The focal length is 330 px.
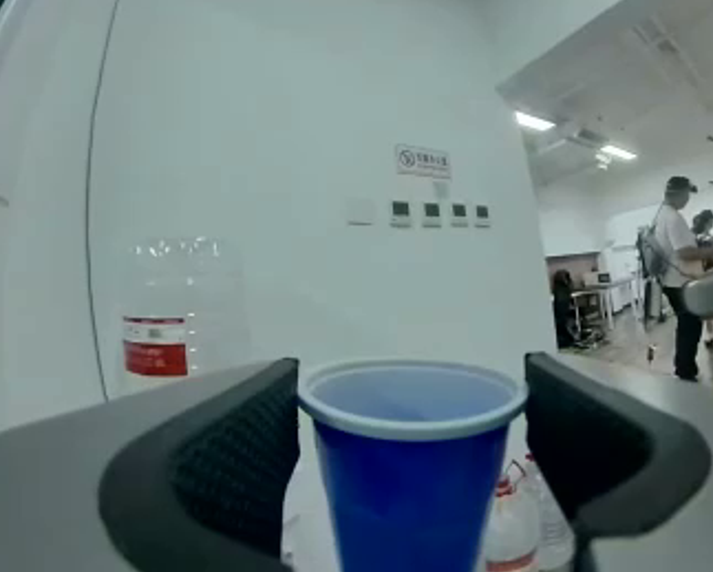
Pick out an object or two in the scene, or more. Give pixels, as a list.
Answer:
- cup (402, 522)

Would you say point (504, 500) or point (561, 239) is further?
point (561, 239)

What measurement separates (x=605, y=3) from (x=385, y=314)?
1497 mm

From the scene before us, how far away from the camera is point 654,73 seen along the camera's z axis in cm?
255.1

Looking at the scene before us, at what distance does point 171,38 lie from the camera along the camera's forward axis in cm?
80.5

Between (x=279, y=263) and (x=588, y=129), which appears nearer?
(x=279, y=263)

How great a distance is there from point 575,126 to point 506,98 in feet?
9.567

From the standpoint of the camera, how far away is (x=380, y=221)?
1093 mm

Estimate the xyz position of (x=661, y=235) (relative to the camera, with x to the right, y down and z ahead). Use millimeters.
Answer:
(2473, -277, 2066)

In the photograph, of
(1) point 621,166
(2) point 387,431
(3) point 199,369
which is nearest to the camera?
(2) point 387,431

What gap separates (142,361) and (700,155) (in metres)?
6.815

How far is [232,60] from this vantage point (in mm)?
890

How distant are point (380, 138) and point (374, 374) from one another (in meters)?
1.120

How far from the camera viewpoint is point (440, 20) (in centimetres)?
127.5

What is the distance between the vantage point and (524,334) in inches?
52.53

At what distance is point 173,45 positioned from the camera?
80.9 centimetres

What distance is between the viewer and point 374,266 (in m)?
1.077

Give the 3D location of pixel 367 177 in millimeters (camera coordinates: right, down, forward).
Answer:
(33, -361, 1077)
